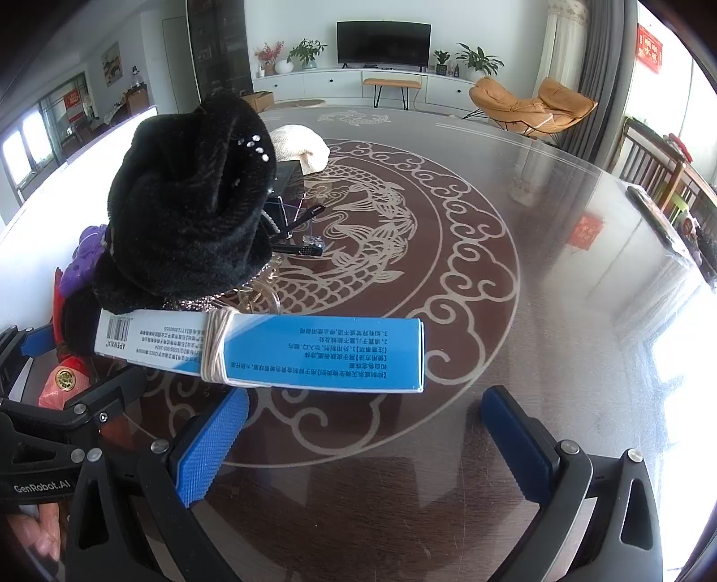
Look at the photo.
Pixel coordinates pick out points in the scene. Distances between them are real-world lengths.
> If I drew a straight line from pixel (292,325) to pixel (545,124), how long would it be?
It's about 1.922 m.
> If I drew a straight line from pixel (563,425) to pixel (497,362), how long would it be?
It's about 0.051 m.
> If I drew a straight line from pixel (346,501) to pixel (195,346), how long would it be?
It's about 0.081 m.
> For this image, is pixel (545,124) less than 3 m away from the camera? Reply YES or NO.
YES.
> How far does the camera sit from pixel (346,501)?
0.089 m.
